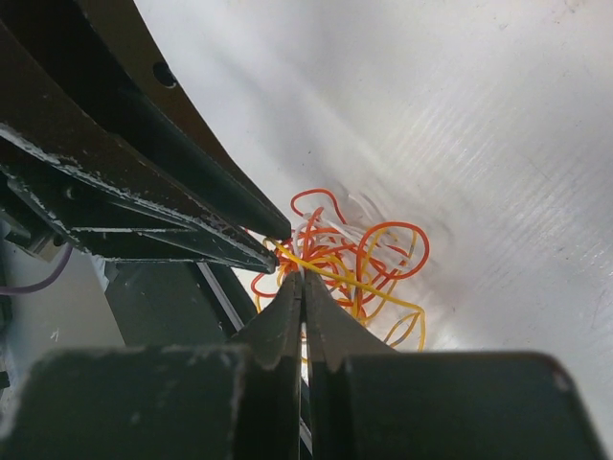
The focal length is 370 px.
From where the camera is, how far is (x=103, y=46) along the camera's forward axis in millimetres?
109

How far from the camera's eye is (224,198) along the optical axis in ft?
0.49

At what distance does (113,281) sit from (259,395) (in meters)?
0.39

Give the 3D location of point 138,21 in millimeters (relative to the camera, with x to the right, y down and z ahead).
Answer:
(-55, -69, 120)

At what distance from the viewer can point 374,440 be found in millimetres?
29

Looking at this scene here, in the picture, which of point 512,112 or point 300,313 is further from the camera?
point 512,112

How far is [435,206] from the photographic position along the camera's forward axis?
181 mm

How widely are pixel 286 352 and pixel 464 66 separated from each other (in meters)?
0.16

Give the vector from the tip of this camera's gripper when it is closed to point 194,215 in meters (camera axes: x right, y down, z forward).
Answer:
(-0.038, -0.024, -0.020)

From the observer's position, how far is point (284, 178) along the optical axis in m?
0.24

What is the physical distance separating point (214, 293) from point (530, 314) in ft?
0.70

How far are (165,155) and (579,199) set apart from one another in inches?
6.35

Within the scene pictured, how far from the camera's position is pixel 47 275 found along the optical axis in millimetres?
488

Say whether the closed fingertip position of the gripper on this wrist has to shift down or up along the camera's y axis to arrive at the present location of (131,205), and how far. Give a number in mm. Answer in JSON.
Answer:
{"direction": "up", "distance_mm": 28}

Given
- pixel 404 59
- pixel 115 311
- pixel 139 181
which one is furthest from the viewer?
pixel 115 311

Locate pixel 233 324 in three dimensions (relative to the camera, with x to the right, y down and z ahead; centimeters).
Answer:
(-5.5, 6.7, 27.5)

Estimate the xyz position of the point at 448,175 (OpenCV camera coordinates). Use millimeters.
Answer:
(67, -27, 177)

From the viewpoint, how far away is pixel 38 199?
12.1cm

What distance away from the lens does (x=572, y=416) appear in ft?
0.10

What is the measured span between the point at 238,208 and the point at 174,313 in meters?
0.20

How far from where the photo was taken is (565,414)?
30 mm

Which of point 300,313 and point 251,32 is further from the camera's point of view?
point 251,32

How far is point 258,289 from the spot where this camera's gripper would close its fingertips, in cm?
11.5

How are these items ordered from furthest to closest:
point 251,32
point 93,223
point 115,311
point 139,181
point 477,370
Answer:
point 115,311
point 251,32
point 93,223
point 139,181
point 477,370

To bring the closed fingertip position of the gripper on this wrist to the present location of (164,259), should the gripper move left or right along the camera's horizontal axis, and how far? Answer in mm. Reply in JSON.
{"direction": "left", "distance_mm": 60}

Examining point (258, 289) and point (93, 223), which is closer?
point (93, 223)
